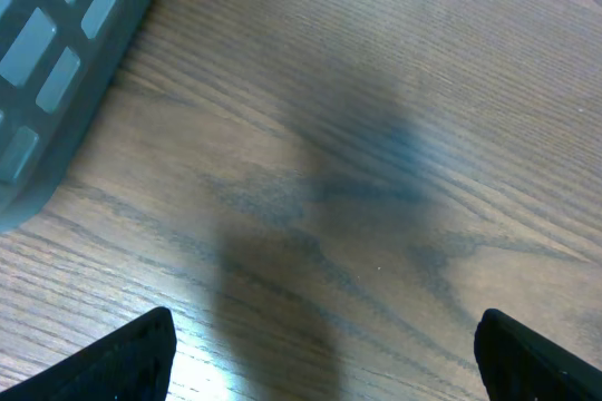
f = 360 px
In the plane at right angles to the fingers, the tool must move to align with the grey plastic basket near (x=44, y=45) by ten centimetres left and seven centimetres up.
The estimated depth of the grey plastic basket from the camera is thirteen centimetres.
